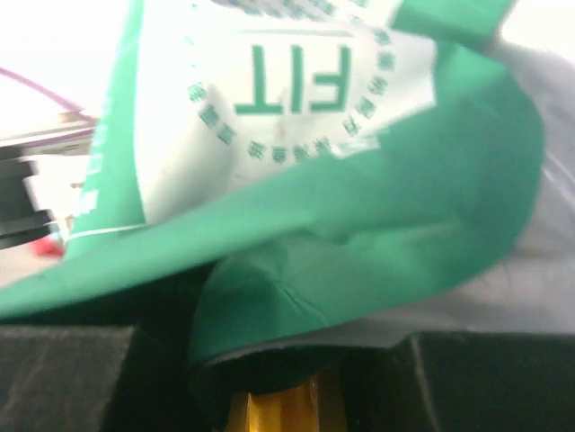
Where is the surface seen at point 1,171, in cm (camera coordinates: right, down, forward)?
(-26.3, -4.4, 31.9)

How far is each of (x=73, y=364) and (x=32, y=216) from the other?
376mm

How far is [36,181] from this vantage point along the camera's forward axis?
336 mm

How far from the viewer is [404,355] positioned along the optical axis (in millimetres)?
40

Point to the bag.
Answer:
(341, 207)

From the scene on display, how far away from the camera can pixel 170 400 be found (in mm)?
46

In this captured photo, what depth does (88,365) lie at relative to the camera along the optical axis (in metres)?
0.032

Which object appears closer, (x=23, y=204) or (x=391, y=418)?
(x=391, y=418)

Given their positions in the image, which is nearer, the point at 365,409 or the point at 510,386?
the point at 510,386

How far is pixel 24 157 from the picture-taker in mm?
331

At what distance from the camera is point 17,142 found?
34.4 centimetres

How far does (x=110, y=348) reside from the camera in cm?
3.3

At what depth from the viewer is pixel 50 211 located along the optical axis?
0.342 m

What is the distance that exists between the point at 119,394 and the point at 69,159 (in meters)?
0.375

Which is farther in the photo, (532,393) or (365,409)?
(365,409)

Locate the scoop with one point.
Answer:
(269, 407)

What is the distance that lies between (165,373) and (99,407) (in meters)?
0.014

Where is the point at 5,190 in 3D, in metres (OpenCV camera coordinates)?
(-0.261, -0.027, 0.322)

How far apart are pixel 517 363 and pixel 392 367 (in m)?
0.015
